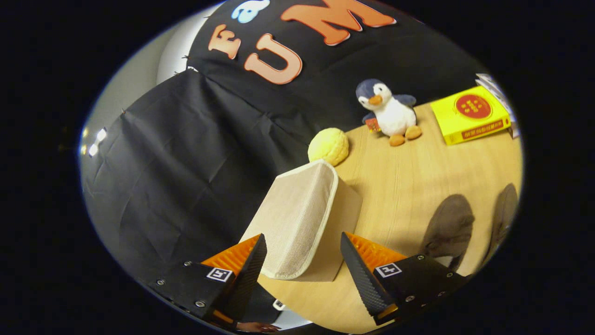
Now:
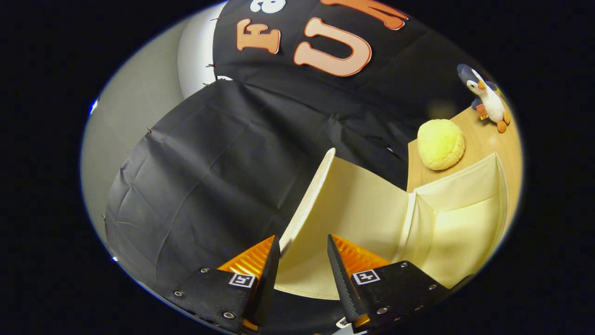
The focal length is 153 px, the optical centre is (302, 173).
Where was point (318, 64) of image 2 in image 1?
[260, 72]
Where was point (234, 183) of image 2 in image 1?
[180, 161]
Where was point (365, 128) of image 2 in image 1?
[290, 126]
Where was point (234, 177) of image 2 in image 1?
[180, 156]
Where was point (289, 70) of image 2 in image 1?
[241, 72]
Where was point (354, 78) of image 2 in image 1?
[287, 86]
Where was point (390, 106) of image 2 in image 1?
[315, 111]
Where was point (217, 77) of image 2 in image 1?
[187, 67]
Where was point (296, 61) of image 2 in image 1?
[245, 67]
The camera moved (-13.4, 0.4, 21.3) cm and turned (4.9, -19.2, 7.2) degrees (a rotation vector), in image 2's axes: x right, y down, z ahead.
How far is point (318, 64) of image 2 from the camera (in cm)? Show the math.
In image 1: (260, 72)
Lens distortion: too large to triangulate
Depth by eye ~ 51.2 cm
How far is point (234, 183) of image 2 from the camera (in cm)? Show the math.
In image 1: (180, 161)
Lens distortion: too large to triangulate
Depth by eye ~ 63.4 cm
